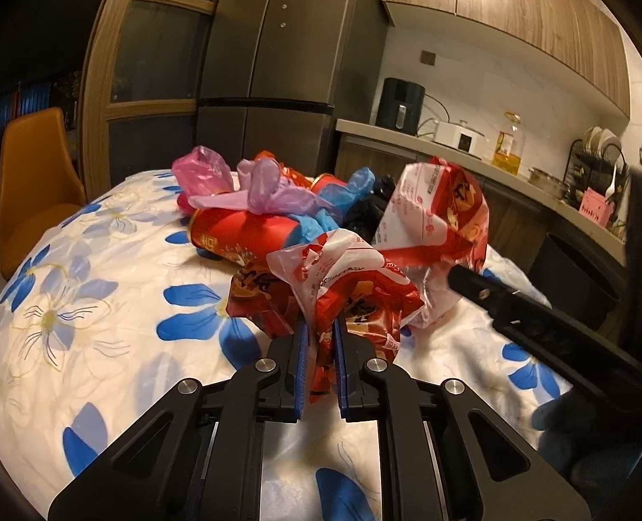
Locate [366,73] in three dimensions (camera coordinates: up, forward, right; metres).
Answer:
(0.941, 1.005, 0.229)

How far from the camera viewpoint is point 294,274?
104mm

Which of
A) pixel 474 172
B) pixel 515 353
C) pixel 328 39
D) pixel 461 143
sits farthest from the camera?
pixel 461 143

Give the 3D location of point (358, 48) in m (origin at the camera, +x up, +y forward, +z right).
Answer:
(0.928, 0.810, 0.166)

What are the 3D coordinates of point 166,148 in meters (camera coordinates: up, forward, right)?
(0.564, 1.023, -0.785)

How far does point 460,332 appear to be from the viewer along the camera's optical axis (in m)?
0.207

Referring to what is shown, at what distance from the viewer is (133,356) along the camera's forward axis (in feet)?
0.373

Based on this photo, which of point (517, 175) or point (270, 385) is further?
point (517, 175)

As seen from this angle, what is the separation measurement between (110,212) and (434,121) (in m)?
1.342

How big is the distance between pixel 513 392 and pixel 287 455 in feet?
0.659

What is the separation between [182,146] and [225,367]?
1.357m

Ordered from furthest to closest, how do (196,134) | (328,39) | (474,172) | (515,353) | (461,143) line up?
(196,134)
(461,143)
(474,172)
(328,39)
(515,353)

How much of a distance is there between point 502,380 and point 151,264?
0.335 m

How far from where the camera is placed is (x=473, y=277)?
0.131 metres

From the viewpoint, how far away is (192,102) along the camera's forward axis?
994 millimetres

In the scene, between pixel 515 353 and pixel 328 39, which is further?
pixel 328 39

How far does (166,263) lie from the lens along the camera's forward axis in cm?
19.9

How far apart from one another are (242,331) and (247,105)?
1.062 meters

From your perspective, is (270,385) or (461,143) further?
(461,143)

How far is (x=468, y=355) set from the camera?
0.610 feet

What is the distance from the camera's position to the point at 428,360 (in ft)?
0.578

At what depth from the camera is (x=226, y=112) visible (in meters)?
0.954
